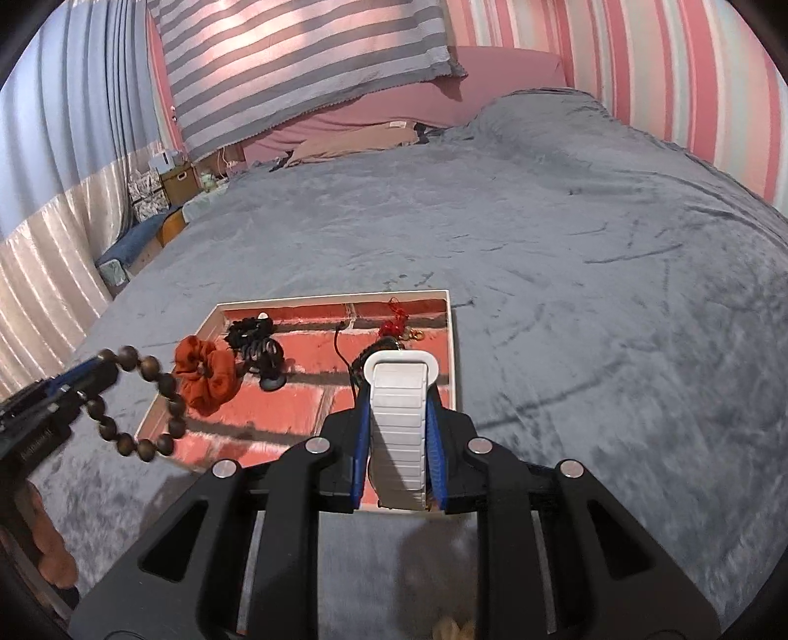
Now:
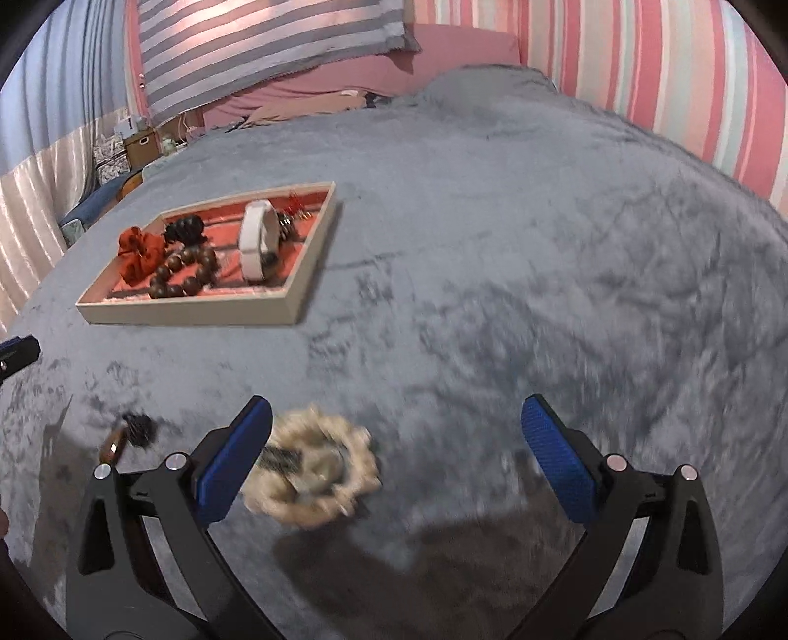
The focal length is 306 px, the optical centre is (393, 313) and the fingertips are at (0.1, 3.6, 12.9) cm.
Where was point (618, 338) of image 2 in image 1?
[722, 481]
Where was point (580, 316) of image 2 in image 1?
[699, 465]
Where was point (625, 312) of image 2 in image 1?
[730, 452]
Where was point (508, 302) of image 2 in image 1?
[649, 464]
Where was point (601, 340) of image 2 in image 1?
[710, 487]
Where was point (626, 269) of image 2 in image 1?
[736, 400]
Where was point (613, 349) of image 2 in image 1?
[717, 494]
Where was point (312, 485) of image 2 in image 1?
out of view
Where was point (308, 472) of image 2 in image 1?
out of view
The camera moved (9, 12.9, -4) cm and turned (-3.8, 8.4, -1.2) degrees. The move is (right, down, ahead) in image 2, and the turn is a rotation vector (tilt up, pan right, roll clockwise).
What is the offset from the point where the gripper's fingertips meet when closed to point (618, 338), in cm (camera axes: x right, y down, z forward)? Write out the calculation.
In image 1: (722, 481)
Lens distortion: too large to triangulate
Estimated depth ≈ 20.0 cm
Right of the camera ≈ 18.5 cm
Down from the camera ≈ 2.1 cm
From the fingertips = (right, down, depth) - fingertips = (18.5, 2.1, 20.0) - (0.1, 3.6, 12.9) = (18.4, -1.5, 7.1) cm
If I closed now, would that point be between the fingertips? no
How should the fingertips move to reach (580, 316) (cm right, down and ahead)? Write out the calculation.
In image 1: (699, 465)
Lens distortion: too large to triangulate
Estimated depth ≈ 22.3 cm
Right of the camera ≈ 15.8 cm
Down from the camera ≈ 0.2 cm
From the fingertips = (right, down, depth) - fingertips = (15.8, 0.2, 22.3) - (0.1, 3.6, 12.9) = (15.7, -3.4, 9.4) cm
If I closed now, would that point be between the fingertips? no
